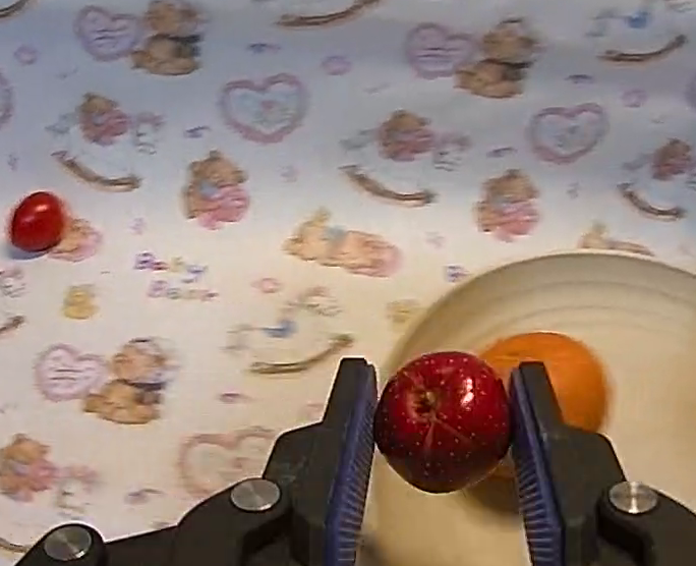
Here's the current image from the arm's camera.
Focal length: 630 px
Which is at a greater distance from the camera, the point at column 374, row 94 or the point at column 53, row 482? The point at column 374, row 94.
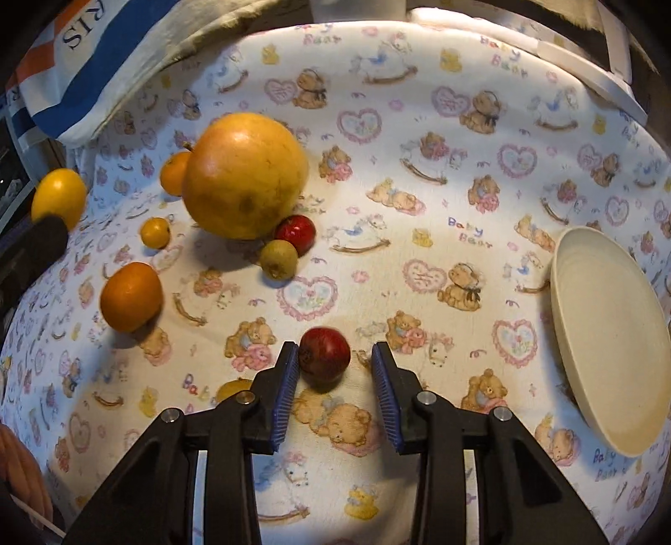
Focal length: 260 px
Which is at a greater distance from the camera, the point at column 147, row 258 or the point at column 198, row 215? The point at column 147, row 258.
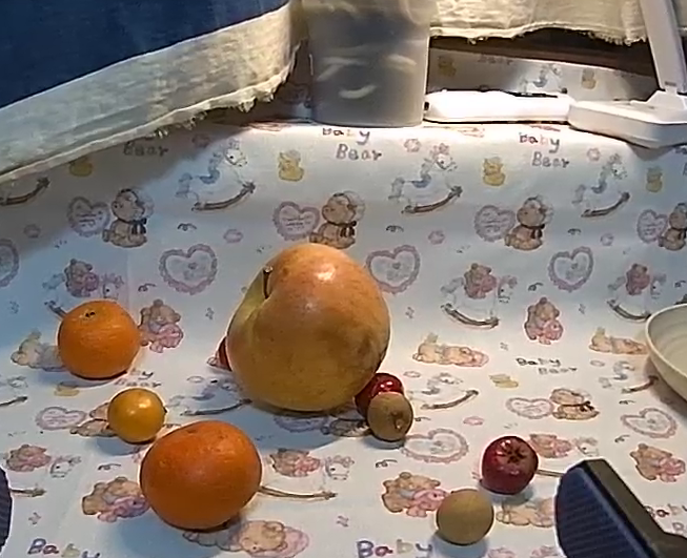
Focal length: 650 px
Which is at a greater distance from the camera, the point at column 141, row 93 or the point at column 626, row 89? The point at column 626, row 89.
